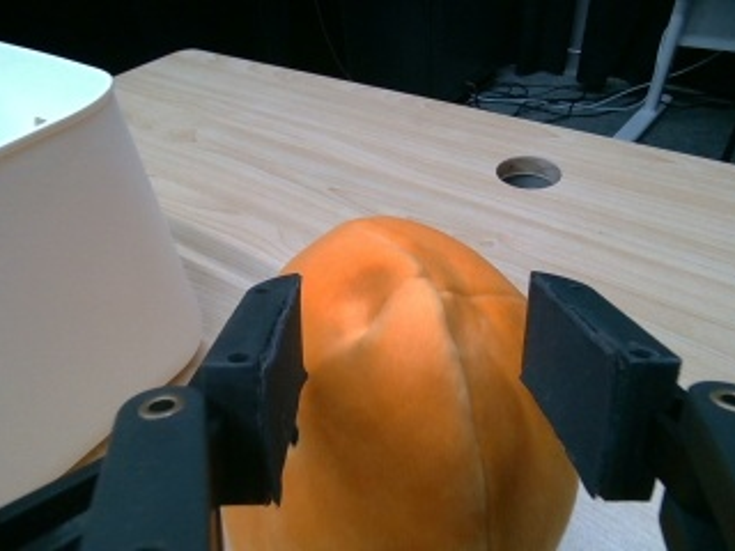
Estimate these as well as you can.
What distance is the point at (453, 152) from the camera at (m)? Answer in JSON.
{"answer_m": 0.429}

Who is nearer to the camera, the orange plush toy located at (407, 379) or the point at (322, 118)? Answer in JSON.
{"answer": "orange plush toy located at (407, 379)"}

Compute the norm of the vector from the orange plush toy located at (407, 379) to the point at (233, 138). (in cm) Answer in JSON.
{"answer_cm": 43.9}

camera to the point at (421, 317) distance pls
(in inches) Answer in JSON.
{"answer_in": 3.8}

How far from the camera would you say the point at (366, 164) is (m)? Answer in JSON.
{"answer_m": 0.426}

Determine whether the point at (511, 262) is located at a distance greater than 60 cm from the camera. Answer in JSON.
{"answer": false}

